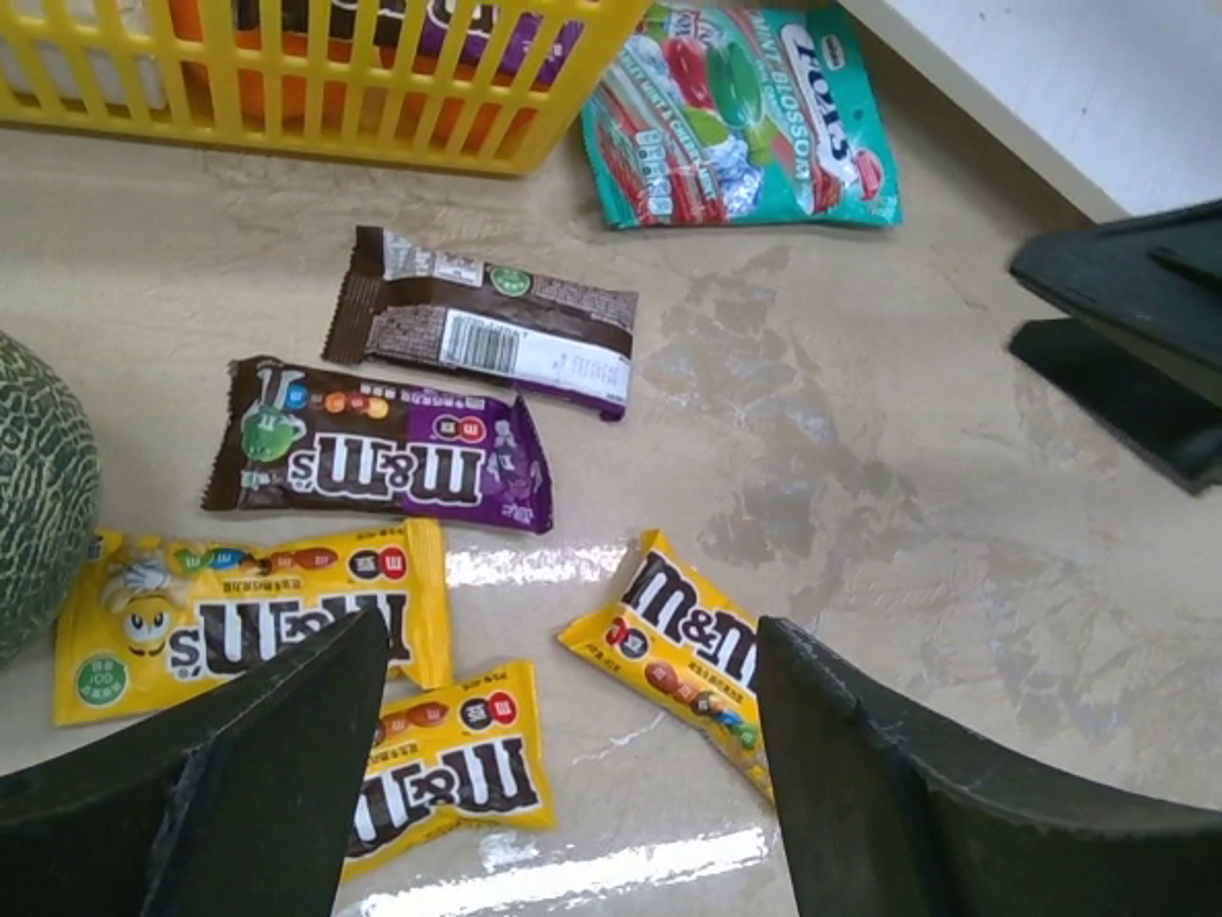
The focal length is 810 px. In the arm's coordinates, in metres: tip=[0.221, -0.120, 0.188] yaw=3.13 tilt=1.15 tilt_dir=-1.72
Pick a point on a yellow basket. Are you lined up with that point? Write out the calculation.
Yellow basket: pixel (167, 71)
Going straight down, the gripper lands at: (451, 685)
Offset right in the picture ≈ -0.115 m
Offset up in the picture ≈ 0.201 m
Picture right, in the arm's axes = (cos(yaw), sin(yaw)) = (cos(3.13), sin(3.13)) = (-1.000, 0.012)
Picture up, in the arm's axes = (-sin(yaw), cos(yaw)) = (-0.012, -1.000)
Move = offset right * picture right + offset up * picture up = -0.115 * (-1.000, 0.012) + 0.201 * (-0.012, -1.000) = (0.113, -0.202) m
Goal = tip + move = (0.221, -0.120) + (0.113, -0.202) = (0.334, -0.322) m
Distance to move = sqrt(0.113^2 + (-0.202)^2) = 0.231 m
Lined up (within 0.02 m)? 0.231 >= 0.02, so no
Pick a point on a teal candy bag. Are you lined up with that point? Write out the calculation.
Teal candy bag: pixel (730, 114)
Going straight down, the gripper lands at: (451, 685)
Offset right in the picture ≈ 0.115 m
Offset up in the picture ≈ 0.271 m
Picture right, in the arm's axes = (cos(yaw), sin(yaw)) = (cos(3.13), sin(3.13)) = (-1.000, 0.012)
Picture up, in the arm's axes = (-sin(yaw), cos(yaw)) = (-0.012, -1.000)
Move = offset right * picture right + offset up * picture up = 0.115 * (-1.000, 0.012) + 0.271 * (-0.012, -1.000) = (-0.118, -0.270) m
Goal = tip + move = (0.221, -0.120) + (-0.118, -0.270) = (0.103, -0.390) m
Distance to move = sqrt((-0.118)^2 + (-0.270)^2) = 0.295 m
Lined up (within 0.02 m)? 0.295 >= 0.02, so no
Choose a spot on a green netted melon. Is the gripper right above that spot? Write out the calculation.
Green netted melon: pixel (19, 472)
Going straight down, the gripper lands at: (451, 685)
Offset right in the picture ≈ -0.120 m
Offset up in the picture ≈ 0.044 m
Picture right, in the arm's axes = (cos(yaw), sin(yaw)) = (cos(3.13), sin(3.13)) = (-1.000, 0.012)
Picture up, in the arm's axes = (-sin(yaw), cos(yaw)) = (-0.012, -1.000)
Move = offset right * picture right + offset up * picture up = -0.120 * (-1.000, 0.012) + 0.044 * (-0.012, -1.000) = (0.119, -0.045) m
Goal = tip + move = (0.221, -0.120) + (0.119, -0.045) = (0.340, -0.165) m
Distance to move = sqrt(0.119^2 + (-0.045)^2) = 0.127 m
Lined up (within 0.02 m)? 0.127 >= 0.02, so no
